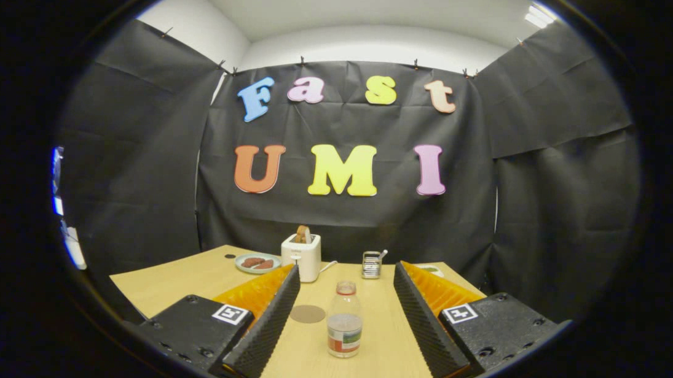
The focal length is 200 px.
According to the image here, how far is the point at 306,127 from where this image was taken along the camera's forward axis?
1083mm

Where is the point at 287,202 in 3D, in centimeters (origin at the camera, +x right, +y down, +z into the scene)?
(-25.0, 8.2, 101.4)

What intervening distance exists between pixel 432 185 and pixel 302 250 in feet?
2.33

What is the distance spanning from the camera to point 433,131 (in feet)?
3.22

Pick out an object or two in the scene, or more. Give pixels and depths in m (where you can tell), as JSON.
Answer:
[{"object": "light wooden table", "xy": [187, 277]}, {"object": "plate", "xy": [257, 263], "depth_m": 0.754}, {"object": "white toaster", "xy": [300, 256], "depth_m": 0.641}, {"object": "round brown coaster", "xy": [308, 314], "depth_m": 0.409}]

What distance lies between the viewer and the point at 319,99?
1104mm

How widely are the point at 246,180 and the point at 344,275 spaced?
791mm

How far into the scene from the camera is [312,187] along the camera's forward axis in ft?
3.32

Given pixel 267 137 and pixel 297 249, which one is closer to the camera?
pixel 297 249

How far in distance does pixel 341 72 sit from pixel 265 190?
0.99m

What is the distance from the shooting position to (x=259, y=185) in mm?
1059

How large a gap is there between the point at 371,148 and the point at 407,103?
0.41 meters

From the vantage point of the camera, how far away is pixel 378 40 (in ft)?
4.62

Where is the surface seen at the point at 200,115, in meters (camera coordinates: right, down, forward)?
(-0.975, -0.591, 1.099)

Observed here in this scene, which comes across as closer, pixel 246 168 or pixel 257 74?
pixel 246 168

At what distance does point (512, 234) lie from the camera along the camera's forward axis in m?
0.71

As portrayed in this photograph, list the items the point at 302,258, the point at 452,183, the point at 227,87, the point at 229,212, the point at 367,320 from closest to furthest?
1. the point at 367,320
2. the point at 302,258
3. the point at 452,183
4. the point at 229,212
5. the point at 227,87

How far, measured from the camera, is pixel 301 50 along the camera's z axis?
1.54 m
